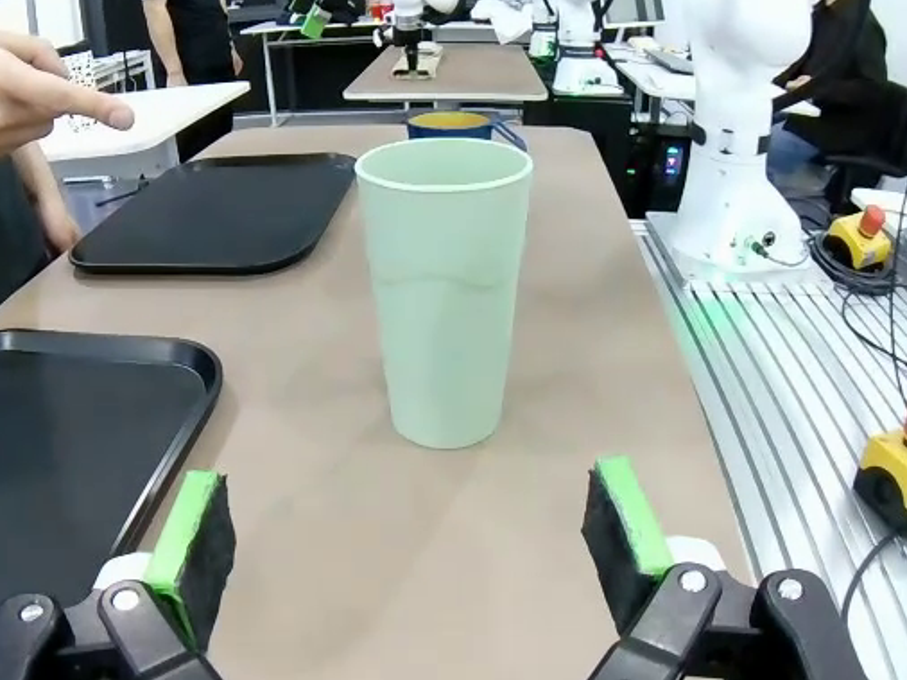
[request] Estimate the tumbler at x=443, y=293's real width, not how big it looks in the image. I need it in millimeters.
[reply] About 73 mm across.
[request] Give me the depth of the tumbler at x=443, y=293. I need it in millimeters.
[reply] Approximately 311 mm.
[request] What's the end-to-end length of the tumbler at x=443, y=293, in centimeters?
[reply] About 17.3 cm, I think.
